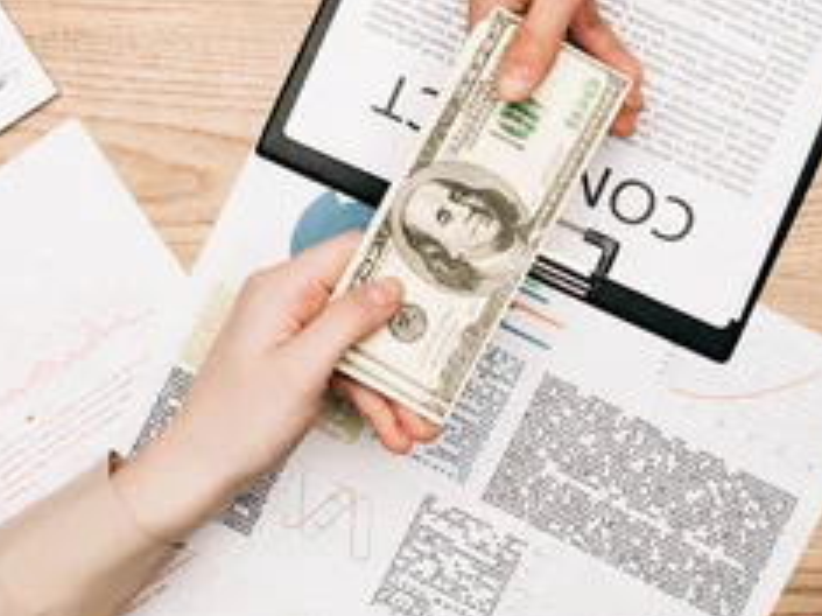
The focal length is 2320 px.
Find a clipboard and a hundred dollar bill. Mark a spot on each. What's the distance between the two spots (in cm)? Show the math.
Clipboard: at (585, 236), depth: about 100.7 cm
Hundred dollar bill: at (473, 215), depth: about 95.2 cm
Offset across the image: about 5.1 cm
Depth offset = 100.7 - 95.2 = 5.5 cm
Total distance = sqrt(offset across the image^2 + depth offset^2) = sqrt(5.1^2 + 5.5^2) = 7.5 cm
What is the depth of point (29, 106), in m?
1.010
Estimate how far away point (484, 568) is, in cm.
101.4
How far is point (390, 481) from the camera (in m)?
1.016
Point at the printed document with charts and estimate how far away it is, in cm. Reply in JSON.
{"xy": [547, 502], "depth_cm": 101.7}
